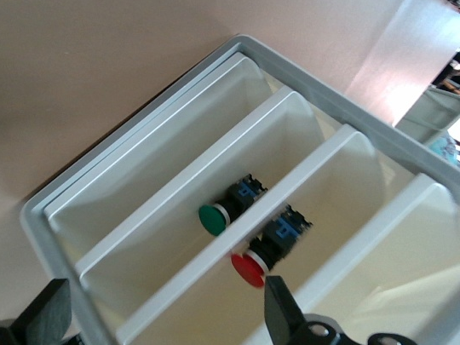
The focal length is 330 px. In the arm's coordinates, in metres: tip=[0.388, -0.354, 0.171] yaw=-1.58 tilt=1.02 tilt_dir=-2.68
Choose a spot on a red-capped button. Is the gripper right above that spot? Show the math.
Red-capped button: at (250, 268)
Where the gripper would land: (36, 89)
Error right in the picture ≈ 0.081 m
Error up in the picture ≈ -0.135 m
Picture right, in the arm's axes = (cos(yaw), sin(yaw)) = (cos(-1.58), sin(-1.58)) = (-0.009, -1.000)
Picture up, in the arm's axes = (-sin(yaw), cos(yaw)) = (1.000, -0.009)
Move = error right × picture right + error up × picture up = 0.081 × (-0.009, -1.000) + (-0.135) × (1.000, -0.009) = (-0.136, -0.080) m
Target = tip + move = (0.388, -0.354) + (-0.136, -0.080) = (0.252, -0.434) m
Length of the move = √((-0.136)² + (-0.080)²) = 0.158 m
Lined up (within 0.02 m)? 0.158 ≥ 0.02, so no
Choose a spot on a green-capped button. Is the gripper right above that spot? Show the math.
Green-capped button: at (213, 218)
Where the gripper would land: (36, 89)
Error right in the picture ≈ 0.090 m
Error up in the picture ≈ -0.148 m
Picture right, in the arm's axes = (cos(yaw), sin(yaw)) = (cos(-1.58), sin(-1.58)) = (-0.009, -1.000)
Picture up, in the arm's axes = (-sin(yaw), cos(yaw)) = (1.000, -0.009)
Move = error right × picture right + error up × picture up = 0.090 × (-0.009, -1.000) + (-0.148) × (1.000, -0.009) = (-0.149, -0.089) m
Target = tip + move = (0.388, -0.354) + (-0.149, -0.089) = (0.239, -0.443) m
Length of the move = √((-0.149)² + (-0.089)²) = 0.174 m
Lined up (within 0.02 m)? 0.174 ≥ 0.02, so no
